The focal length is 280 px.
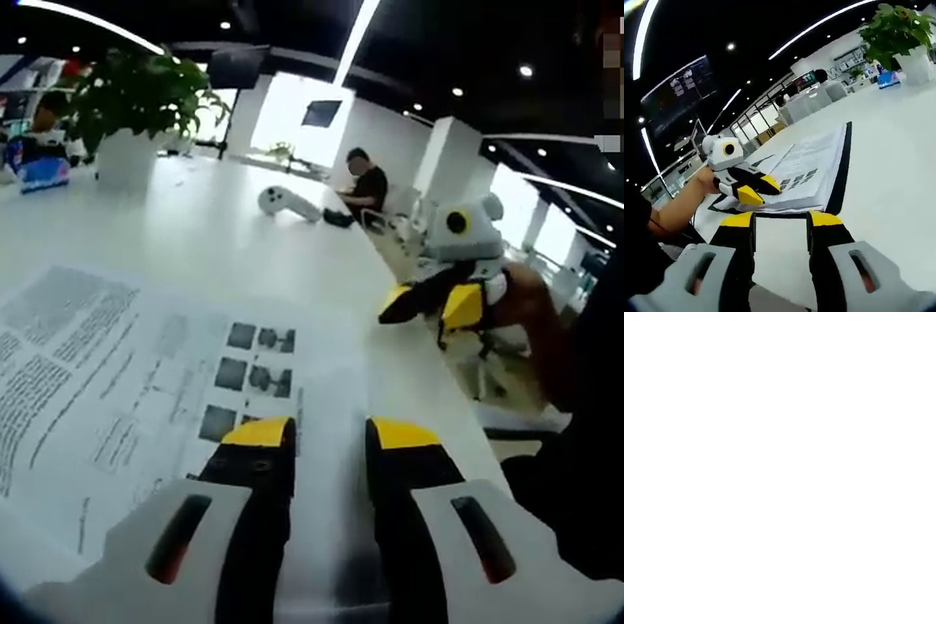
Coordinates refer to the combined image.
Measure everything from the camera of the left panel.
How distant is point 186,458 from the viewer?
90mm

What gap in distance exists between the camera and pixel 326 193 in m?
1.15

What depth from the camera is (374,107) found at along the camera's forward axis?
4081mm

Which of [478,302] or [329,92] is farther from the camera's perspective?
[329,92]

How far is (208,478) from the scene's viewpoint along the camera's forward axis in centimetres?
6.5

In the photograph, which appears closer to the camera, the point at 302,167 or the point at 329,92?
the point at 302,167

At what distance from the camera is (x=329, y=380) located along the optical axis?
15.5 cm

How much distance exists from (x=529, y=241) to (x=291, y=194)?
628.5 centimetres

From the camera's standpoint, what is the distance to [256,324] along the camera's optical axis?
0.592 ft

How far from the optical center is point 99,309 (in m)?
0.14

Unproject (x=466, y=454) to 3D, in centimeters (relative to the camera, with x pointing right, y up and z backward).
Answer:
(9.9, -9.4, -14.1)

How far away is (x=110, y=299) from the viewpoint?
0.15 m

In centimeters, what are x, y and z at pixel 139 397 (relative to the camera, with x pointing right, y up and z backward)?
(-8.0, -4.0, -10.5)

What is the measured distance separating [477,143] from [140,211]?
5610 mm

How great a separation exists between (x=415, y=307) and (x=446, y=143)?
514.8cm

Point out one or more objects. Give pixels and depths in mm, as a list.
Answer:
- white controller (286, 198): 509 mm

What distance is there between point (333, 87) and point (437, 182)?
102.45 inches

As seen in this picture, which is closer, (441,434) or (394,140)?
(441,434)
